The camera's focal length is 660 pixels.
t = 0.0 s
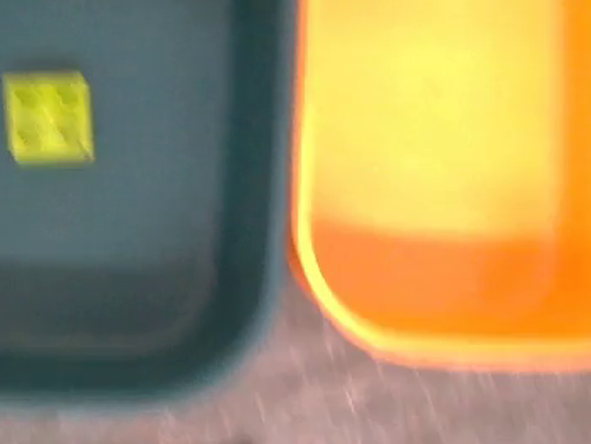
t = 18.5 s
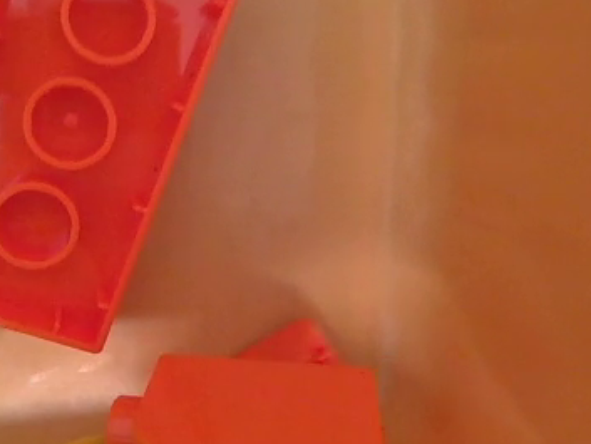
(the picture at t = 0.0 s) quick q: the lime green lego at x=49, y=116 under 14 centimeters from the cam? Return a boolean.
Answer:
false
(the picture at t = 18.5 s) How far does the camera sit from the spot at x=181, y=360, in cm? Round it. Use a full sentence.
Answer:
The camera sees the spot at x=181, y=360 at a depth of 9 centimeters.
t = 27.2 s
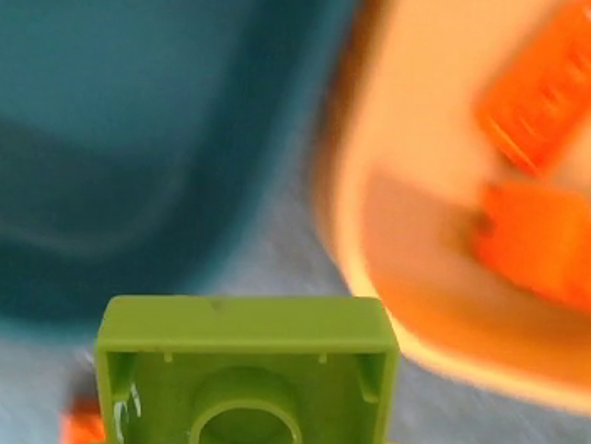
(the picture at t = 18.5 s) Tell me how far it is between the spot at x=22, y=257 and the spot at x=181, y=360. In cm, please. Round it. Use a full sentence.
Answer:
The 3D distance between the spot at x=22, y=257 and the spot at x=181, y=360 comes to 3 centimeters.
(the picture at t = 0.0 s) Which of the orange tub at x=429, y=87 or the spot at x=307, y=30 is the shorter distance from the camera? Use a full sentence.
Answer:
Checking the orange tub at x=429, y=87 against the spot at x=307, y=30, the one with less depth is the spot at x=307, y=30.
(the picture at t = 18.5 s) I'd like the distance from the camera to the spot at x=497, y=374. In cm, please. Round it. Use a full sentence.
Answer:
Looking through the camera, the spot at x=497, y=374 is about 11 centimeters away.
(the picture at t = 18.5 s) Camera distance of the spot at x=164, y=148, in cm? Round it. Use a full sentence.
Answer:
The camera sees the spot at x=164, y=148 at a depth of 10 centimeters.
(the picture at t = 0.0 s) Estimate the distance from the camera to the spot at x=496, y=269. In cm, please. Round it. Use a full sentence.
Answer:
The distance from the camera to the spot at x=496, y=269 is 33 centimeters.
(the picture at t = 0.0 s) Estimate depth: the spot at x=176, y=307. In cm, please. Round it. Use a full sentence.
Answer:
The spot at x=176, y=307 has a depth from the camera of 28 centimeters.
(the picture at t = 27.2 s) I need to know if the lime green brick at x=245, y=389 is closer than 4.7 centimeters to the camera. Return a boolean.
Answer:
false
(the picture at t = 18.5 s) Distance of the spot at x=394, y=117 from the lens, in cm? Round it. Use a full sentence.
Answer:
The distance from the camera to the spot at x=394, y=117 is 12 centimeters.
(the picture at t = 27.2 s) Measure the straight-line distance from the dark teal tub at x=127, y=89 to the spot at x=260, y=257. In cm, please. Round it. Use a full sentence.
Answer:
The straight-line distance between the dark teal tub at x=127, y=89 and the spot at x=260, y=257 is 7 centimeters.
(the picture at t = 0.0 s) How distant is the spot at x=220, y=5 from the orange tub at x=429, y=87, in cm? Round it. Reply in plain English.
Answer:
Straight-line distance, the orange tub at x=429, y=87 to the spot at x=220, y=5: 11 centimeters.
